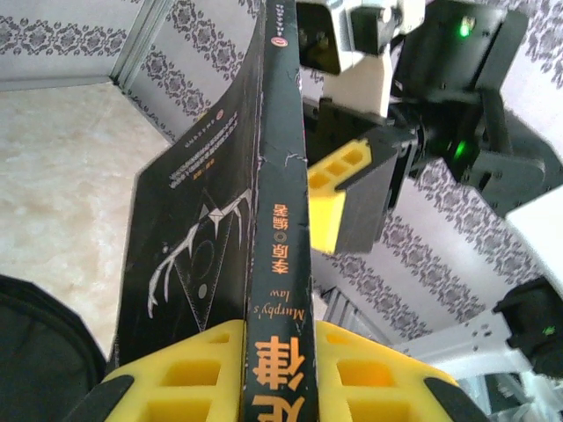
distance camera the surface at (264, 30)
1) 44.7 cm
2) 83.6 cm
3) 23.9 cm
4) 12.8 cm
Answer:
4
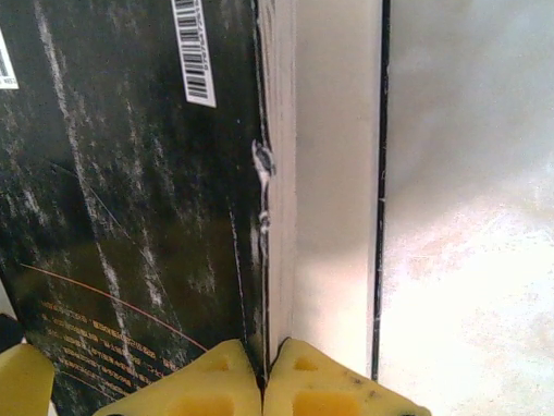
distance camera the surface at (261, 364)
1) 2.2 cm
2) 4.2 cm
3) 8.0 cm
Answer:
3
